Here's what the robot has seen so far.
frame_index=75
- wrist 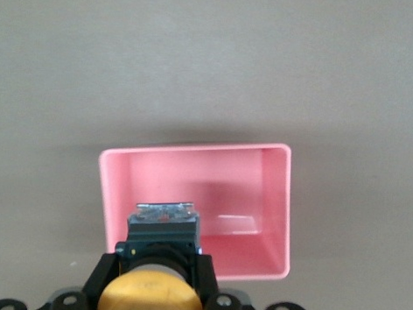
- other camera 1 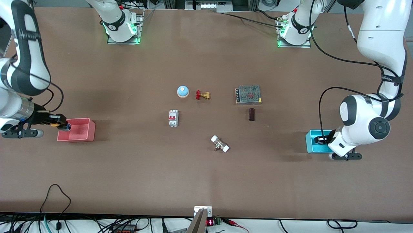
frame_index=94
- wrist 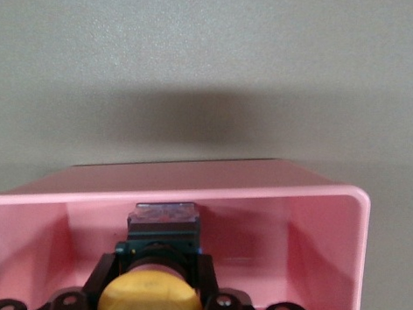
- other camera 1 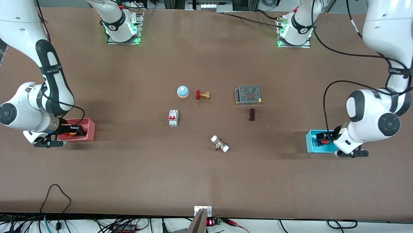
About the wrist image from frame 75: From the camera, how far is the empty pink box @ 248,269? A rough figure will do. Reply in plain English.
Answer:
From where the picture was taken, the empty pink box @ 248,269 is about 29 cm away.
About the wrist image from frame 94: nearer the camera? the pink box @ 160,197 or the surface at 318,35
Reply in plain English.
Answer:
For the pink box @ 160,197 versus the surface at 318,35, closer to the camera is the pink box @ 160,197.
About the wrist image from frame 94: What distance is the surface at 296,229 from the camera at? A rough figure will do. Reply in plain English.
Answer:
In camera coordinates, the surface at 296,229 has a depth of 19 cm.
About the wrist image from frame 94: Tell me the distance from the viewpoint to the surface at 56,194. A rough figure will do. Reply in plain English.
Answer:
The image puts the surface at 56,194 at a depth of 12 cm.
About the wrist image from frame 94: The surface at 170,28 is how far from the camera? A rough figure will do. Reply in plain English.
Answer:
The surface at 170,28 has a depth from the camera of 17 cm.
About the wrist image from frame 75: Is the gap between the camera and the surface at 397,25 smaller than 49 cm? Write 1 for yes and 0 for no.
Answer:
1
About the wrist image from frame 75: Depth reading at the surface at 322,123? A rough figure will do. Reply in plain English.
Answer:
The depth at the surface at 322,123 is 32 cm.
